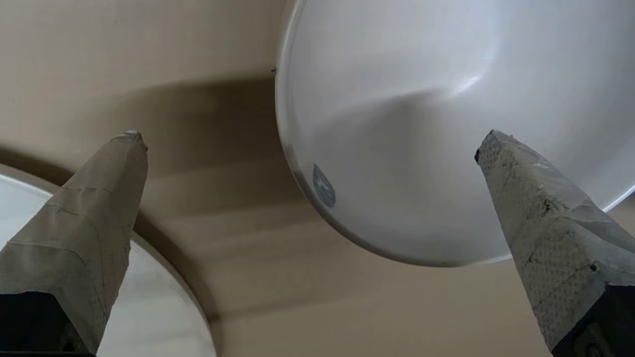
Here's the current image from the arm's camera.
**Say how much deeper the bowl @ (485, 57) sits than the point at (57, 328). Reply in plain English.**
Looks like 4 inches.

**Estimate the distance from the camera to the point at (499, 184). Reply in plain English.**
Maybe 5 inches.

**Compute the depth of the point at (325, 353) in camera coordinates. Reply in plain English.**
About 10 inches from the camera.

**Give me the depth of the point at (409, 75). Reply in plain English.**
Depth: 7 inches.

